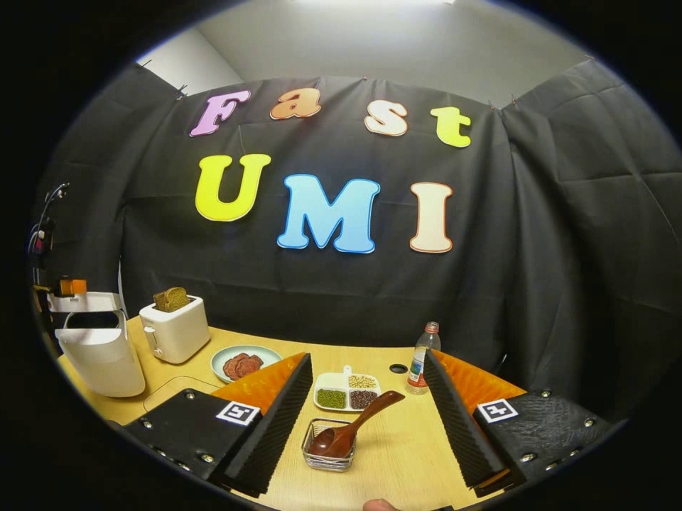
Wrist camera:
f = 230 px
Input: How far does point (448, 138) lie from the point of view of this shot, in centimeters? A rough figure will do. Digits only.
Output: 80
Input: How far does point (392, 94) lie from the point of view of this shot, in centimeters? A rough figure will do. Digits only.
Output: 83
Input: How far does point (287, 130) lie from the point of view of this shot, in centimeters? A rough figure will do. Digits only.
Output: 82
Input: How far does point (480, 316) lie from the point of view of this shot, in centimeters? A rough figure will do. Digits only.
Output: 73
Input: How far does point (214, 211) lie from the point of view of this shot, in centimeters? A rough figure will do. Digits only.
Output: 81
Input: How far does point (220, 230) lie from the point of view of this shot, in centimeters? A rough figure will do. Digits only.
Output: 82
